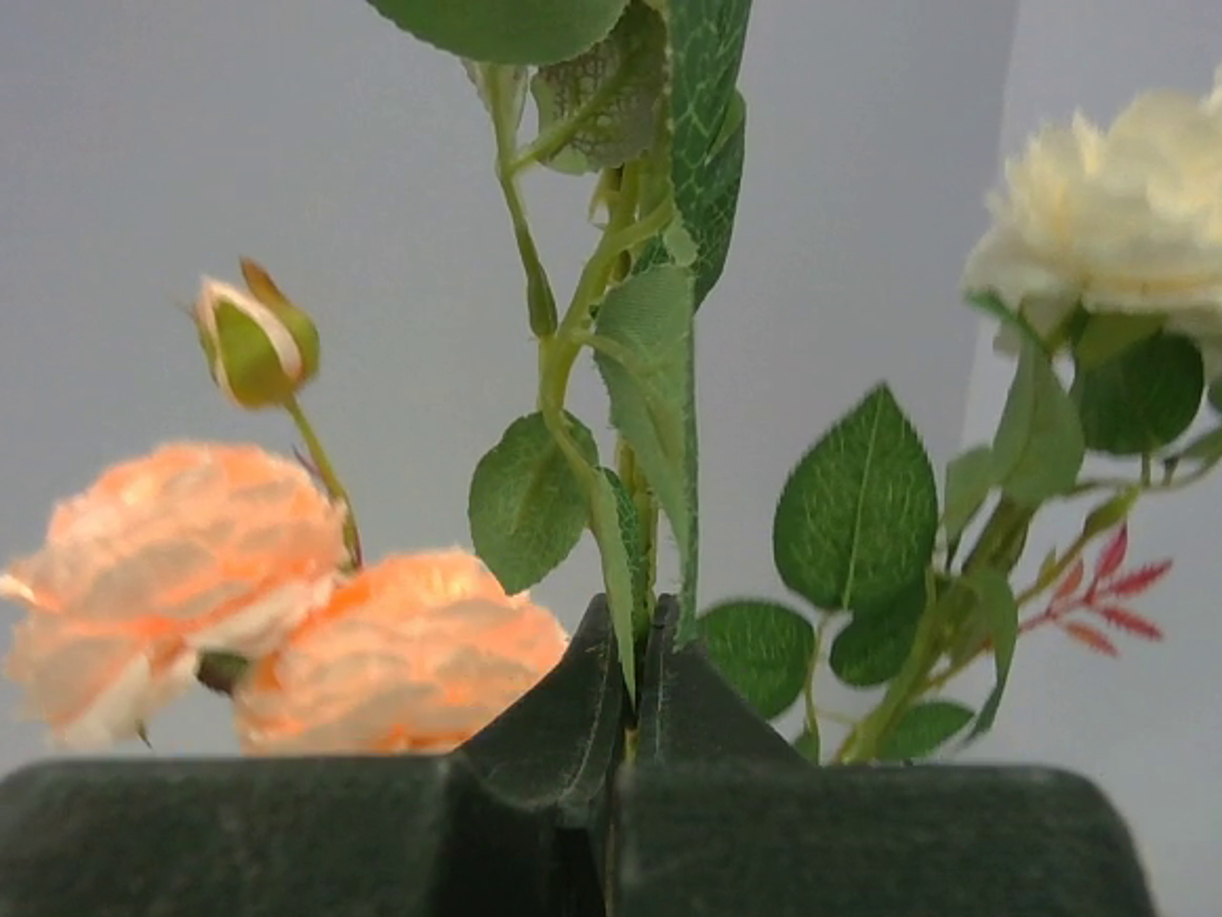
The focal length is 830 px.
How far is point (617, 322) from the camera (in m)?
0.107
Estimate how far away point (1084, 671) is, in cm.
49.9
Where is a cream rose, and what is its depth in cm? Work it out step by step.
Location: (1193, 215)
Edge pixels: (1151, 312), (1181, 95)
Apparent span = sqrt((1181 - 1151)^2 + (312 - 95)^2) = 219 px
True span: about 4.0 cm
Depth = focal length * true span / apparent span = 830 * 4.0 / 219 = 15.2 cm
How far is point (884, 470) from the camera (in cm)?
17.6
